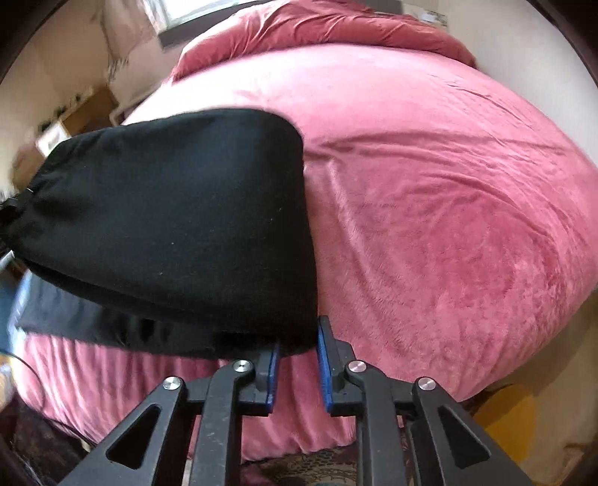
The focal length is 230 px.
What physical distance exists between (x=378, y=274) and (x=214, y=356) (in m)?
0.115

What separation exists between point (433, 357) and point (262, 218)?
126 mm

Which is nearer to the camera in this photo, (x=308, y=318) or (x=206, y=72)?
(x=308, y=318)

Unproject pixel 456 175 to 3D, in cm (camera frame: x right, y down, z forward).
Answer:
(16.0, -8.6, 17.7)

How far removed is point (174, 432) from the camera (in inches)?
1.82

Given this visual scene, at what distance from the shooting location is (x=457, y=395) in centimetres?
9.6

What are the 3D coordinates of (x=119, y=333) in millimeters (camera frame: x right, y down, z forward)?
(-133, 55, 128)

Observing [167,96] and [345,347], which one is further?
[167,96]

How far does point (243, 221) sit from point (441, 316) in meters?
0.130

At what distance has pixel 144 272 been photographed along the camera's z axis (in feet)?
0.280

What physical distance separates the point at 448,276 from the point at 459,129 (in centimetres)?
24.5

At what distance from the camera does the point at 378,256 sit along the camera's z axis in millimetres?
150

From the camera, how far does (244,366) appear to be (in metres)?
0.077

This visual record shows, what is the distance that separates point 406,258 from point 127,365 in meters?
0.231

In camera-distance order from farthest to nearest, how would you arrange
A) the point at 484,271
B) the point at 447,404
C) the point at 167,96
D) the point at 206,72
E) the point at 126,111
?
the point at 126,111, the point at 206,72, the point at 167,96, the point at 484,271, the point at 447,404

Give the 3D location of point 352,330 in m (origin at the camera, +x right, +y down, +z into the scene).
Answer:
(0.033, 0.041, 0.129)

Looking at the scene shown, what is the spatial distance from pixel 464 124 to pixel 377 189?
0.761ft

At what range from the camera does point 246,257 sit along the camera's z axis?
10.2 centimetres

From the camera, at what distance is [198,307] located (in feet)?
0.292

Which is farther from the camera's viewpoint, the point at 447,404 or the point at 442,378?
the point at 442,378

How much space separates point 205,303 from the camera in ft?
0.292

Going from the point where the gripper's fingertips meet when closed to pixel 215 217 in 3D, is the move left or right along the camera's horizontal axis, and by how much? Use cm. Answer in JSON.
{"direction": "left", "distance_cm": 4.0}

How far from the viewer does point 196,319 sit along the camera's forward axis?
9.2cm

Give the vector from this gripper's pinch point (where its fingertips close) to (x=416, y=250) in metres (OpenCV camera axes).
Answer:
(0.084, -0.044, 0.018)

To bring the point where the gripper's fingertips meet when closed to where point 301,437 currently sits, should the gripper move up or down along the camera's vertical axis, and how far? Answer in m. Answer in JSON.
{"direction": "down", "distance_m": 0.066}

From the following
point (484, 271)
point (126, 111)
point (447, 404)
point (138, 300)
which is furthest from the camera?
point (126, 111)

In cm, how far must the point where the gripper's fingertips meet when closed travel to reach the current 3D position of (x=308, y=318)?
2.3
